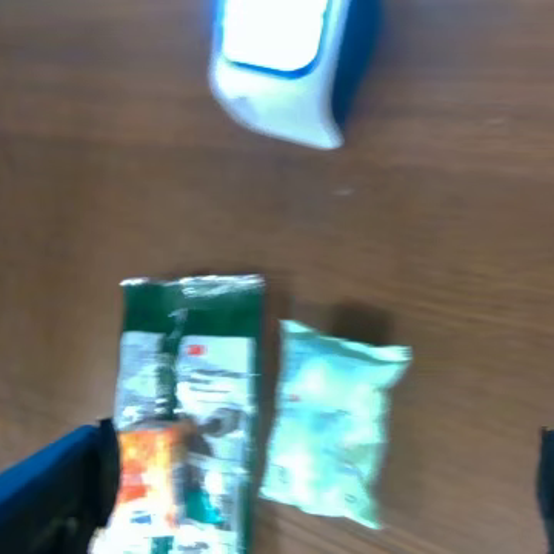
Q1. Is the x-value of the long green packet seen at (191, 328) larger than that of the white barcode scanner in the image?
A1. no

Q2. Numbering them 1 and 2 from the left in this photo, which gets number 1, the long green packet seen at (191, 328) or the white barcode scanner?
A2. the long green packet

